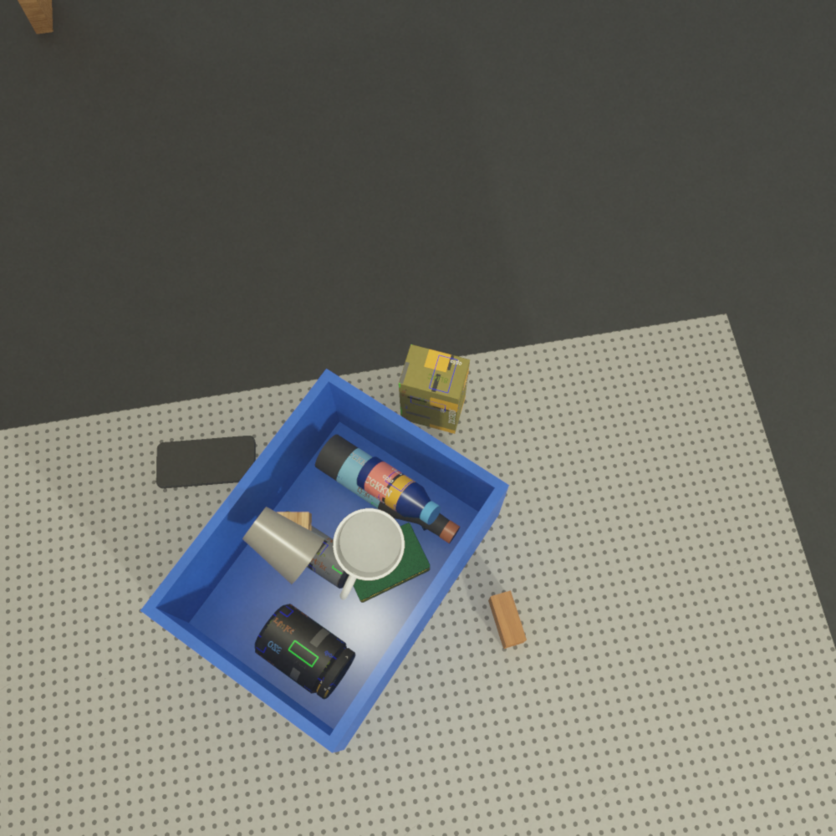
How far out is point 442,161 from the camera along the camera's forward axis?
7.517 feet

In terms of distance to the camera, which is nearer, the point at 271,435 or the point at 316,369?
the point at 271,435

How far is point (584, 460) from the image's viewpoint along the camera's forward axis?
1338 mm

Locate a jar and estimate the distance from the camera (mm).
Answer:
[304,650], 1162 mm

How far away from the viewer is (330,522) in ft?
4.28

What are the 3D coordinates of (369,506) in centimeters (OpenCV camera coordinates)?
(-7.4, 13.3, 131.2)

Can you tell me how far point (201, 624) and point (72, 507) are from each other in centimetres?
27.4

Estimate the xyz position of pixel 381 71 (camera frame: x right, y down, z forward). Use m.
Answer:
(-0.100, -0.956, 2.392)

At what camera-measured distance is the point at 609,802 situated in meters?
1.17

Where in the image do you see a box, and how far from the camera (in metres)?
(433, 388), 1.216 metres

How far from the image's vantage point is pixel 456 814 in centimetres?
117.0

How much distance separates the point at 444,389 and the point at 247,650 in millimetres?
468

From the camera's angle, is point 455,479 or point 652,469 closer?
point 455,479

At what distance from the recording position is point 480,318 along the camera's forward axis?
213.6cm

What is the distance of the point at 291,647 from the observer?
116.4 cm

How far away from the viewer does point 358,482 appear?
1.23 meters

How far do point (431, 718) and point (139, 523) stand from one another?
520mm

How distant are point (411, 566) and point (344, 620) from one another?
0.13 m

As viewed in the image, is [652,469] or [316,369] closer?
[652,469]
